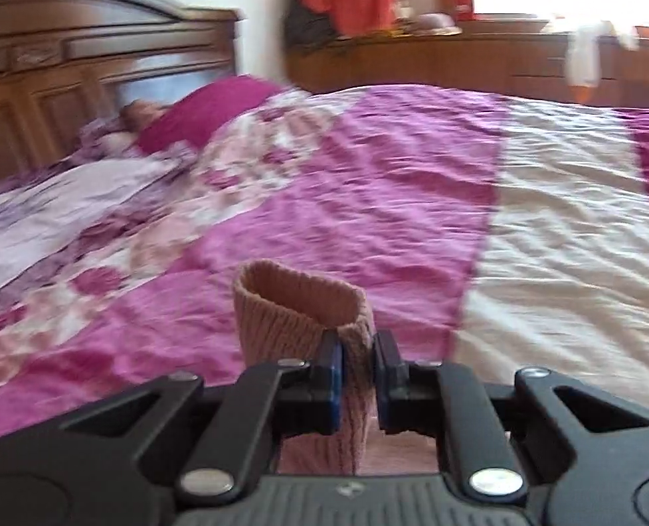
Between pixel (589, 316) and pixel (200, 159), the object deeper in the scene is pixel (200, 159).
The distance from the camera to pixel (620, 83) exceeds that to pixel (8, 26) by 93.8 centimetres.
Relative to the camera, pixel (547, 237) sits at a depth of 62.6 centimetres.
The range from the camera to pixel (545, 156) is 88.1 centimetres.
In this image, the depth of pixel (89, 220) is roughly 80.1 centimetres.
